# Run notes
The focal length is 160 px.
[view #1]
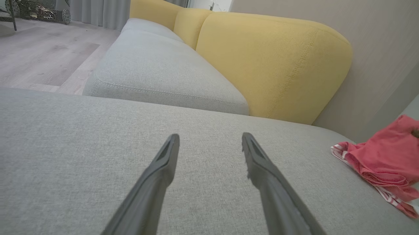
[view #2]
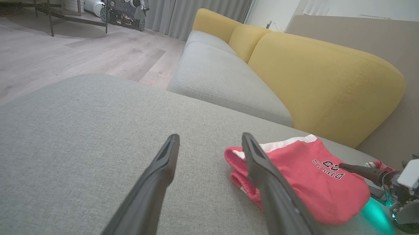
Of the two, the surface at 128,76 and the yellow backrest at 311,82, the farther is the surface at 128,76.
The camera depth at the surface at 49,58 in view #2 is 104.8 cm.
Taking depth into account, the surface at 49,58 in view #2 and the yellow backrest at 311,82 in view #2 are 162.8 cm apart.
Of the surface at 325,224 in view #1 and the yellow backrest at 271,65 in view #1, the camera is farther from the yellow backrest at 271,65 in view #1.
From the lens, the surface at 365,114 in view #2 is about 61.0 cm away.
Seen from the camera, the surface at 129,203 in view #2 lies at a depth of 6.0 cm.
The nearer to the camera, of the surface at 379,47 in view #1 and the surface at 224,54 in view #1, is the surface at 379,47 in view #1.
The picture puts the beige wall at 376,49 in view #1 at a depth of 56.4 cm.
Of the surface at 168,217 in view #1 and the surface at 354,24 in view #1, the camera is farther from the surface at 354,24 in view #1.
